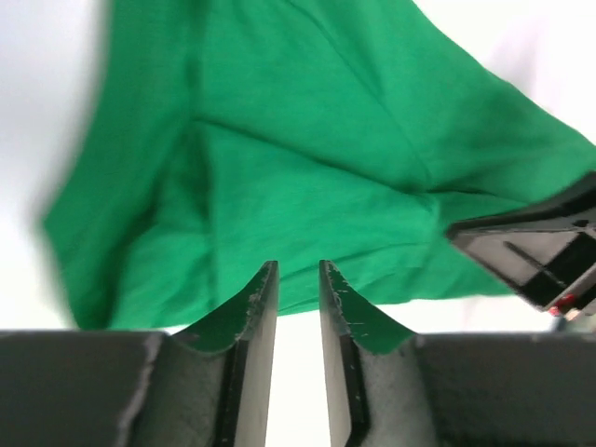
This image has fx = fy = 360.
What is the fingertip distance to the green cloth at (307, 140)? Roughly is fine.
9 cm
